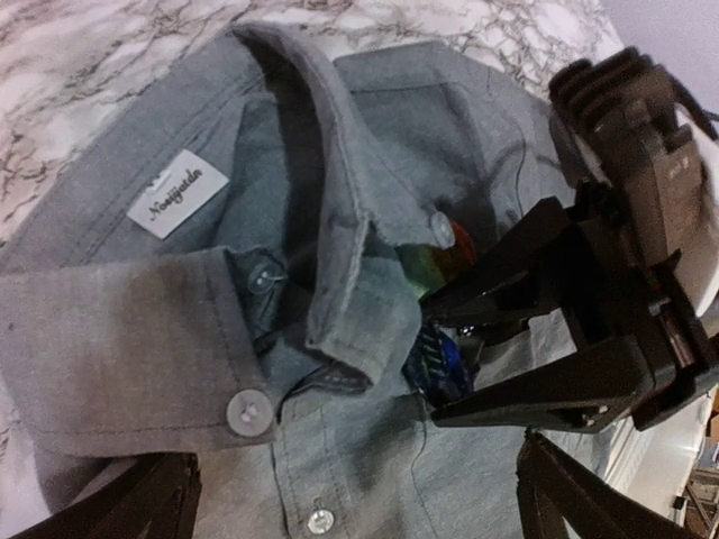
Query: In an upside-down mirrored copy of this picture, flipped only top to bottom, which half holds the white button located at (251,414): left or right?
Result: left
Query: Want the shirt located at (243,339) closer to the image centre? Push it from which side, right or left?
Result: left
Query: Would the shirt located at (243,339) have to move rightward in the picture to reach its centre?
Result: yes
